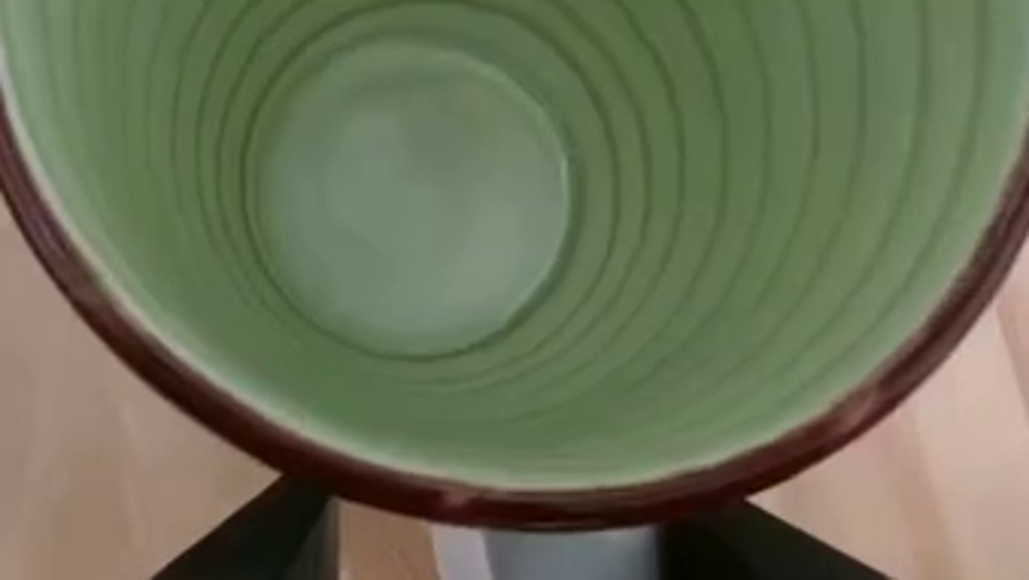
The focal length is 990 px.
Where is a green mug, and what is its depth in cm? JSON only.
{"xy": [520, 80], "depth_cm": 15.6}
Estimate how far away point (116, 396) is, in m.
0.168
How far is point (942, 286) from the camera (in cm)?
7.1
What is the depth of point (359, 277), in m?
0.165
